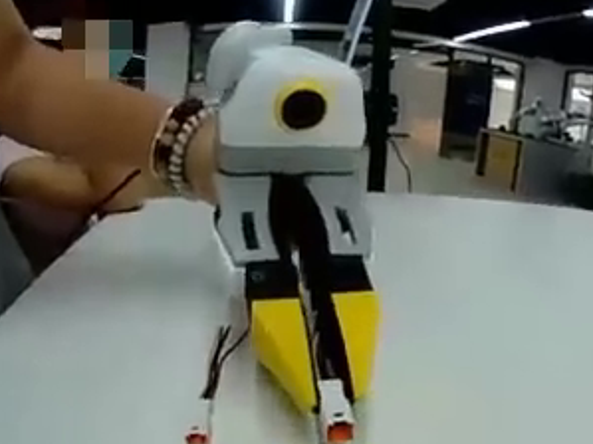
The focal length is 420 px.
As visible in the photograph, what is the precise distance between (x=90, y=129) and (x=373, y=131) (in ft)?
1.877

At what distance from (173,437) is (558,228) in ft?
1.859

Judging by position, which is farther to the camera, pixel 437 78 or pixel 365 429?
pixel 437 78

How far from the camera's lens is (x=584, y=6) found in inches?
147.83

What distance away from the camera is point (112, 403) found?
187 millimetres

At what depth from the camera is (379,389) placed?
199 mm

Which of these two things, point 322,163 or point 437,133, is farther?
point 437,133

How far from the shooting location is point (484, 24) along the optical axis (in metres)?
5.285

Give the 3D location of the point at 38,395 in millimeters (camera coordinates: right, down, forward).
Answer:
(-148, 86, 188)

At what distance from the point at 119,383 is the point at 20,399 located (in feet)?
0.209

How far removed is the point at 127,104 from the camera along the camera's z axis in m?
0.301

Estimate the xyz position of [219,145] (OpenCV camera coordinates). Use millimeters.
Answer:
(-41, -42, 219)

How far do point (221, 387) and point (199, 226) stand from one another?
0.291m

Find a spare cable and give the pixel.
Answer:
(209, 397)

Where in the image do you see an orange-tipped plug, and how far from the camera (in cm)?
(338,421), 14.1 cm

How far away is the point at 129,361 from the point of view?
0.222m

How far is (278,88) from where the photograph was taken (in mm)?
197

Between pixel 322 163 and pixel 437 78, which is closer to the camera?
pixel 322 163

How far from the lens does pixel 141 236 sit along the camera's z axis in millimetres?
443
